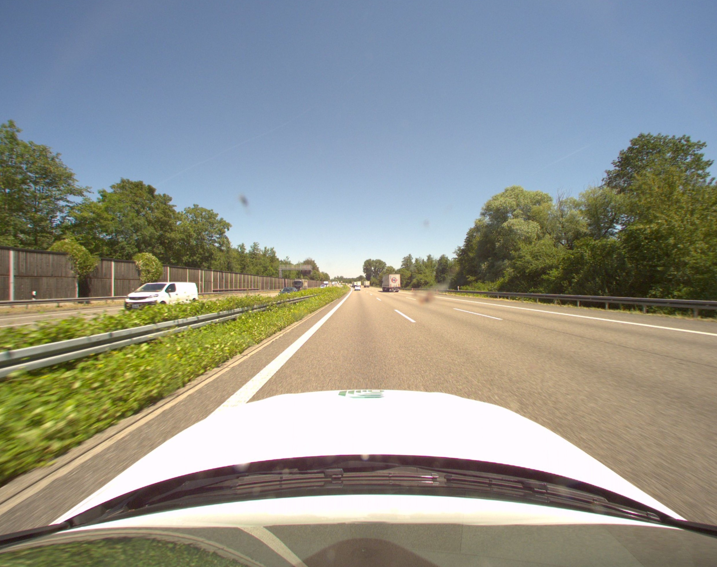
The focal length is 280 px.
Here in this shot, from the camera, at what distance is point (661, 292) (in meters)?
15.4

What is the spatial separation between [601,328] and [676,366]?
483cm

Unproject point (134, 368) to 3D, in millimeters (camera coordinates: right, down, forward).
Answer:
(-3427, 1283, 4304)

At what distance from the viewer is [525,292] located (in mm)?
27048

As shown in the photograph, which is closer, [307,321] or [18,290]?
[307,321]

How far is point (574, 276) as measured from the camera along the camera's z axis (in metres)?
21.5

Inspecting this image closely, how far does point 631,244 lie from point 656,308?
4.69 metres

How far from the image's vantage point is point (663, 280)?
15.9 meters

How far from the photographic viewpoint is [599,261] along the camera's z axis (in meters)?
19.6

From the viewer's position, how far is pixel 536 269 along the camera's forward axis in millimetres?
25630

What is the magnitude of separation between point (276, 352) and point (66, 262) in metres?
27.2

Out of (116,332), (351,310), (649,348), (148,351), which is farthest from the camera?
(351,310)

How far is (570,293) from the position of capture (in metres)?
20.4

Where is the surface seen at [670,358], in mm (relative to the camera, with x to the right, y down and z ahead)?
(6034, 1429, 5467)

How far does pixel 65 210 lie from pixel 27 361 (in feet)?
101

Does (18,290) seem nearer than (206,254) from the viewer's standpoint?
Yes

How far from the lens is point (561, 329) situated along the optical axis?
9.08 meters

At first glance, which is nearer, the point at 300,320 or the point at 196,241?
the point at 300,320

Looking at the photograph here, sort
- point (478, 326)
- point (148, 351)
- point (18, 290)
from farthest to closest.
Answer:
1. point (18, 290)
2. point (478, 326)
3. point (148, 351)

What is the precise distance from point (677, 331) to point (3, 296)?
35291 millimetres

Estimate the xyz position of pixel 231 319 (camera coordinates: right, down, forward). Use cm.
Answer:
(-427, 120, 950)

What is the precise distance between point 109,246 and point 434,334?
1464 inches

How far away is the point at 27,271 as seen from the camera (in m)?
20.4
